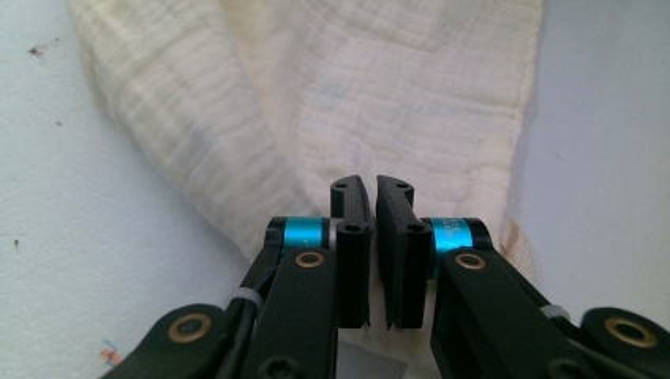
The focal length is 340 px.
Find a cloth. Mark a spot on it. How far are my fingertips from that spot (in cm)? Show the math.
Where the fingertips would meet: pixel (364, 212), depth ≈ 11.4 cm
Cloth: pixel (277, 97), depth ≈ 12.7 cm
Forward = object depth − fingertip depth = 12.7 − 11.4 = 1.3 cm
Right of the fingertips ≈ -3.1 cm
Down from the fingertips ≈ -4.2 cm
Distance = √(forward² + right² + down²) = √(1.3² + (-3.1)² + (-4.2)²) = 5.4 cm
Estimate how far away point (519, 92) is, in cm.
14.8
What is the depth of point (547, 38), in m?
0.16
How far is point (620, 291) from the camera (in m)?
0.11
